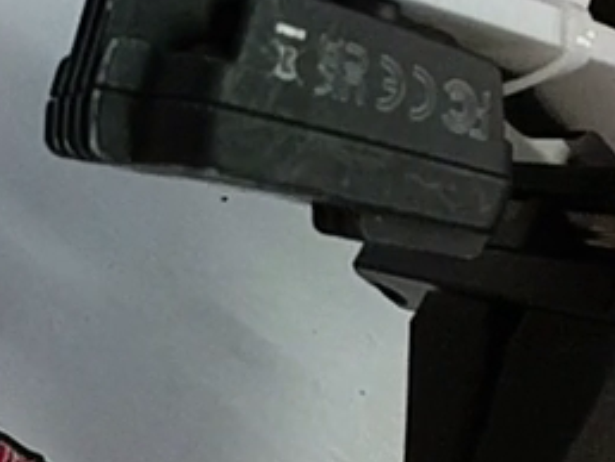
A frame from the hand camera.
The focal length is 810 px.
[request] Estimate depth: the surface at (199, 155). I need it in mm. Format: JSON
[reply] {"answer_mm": 78}
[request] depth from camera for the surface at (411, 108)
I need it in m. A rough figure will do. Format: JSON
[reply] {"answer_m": 0.09}
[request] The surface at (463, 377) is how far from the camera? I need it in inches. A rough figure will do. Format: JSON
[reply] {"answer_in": 5}
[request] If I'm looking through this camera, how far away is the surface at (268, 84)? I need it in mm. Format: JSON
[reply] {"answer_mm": 80}
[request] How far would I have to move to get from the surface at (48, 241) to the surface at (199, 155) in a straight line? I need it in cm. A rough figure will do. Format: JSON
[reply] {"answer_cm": 18}
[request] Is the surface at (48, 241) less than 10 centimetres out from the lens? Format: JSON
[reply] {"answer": false}
